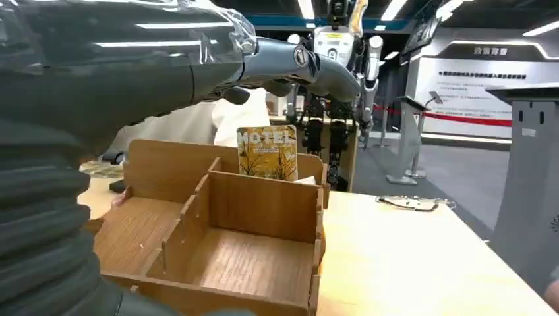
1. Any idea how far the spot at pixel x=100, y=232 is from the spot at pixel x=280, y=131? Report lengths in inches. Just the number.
7.2
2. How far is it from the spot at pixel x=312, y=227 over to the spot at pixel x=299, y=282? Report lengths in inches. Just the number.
1.9
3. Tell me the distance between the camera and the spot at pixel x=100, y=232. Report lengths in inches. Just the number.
9.9
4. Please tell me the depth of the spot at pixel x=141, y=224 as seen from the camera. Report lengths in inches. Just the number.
10.3
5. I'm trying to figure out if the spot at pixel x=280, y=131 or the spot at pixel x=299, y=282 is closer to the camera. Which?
spot at pixel x=299, y=282
